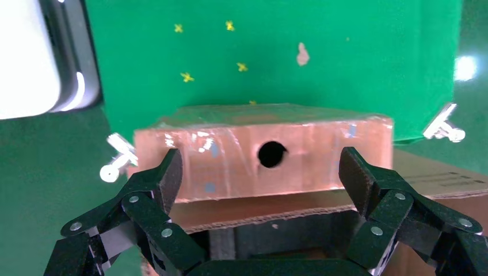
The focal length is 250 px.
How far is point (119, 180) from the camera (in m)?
0.40
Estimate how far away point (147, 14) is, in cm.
34.2
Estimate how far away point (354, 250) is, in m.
0.07
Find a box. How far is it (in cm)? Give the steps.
Location: (243, 162)
Edge pixels: (138, 158), (392, 138)
Span in the image = √((392 − 138)² + (158 − 138)²) = 255 px
Real span ≈ 16.4 cm
Distance from the camera = focal length × real span ÷ span in the image = 250 × 16.4 ÷ 255 = 16.1 cm
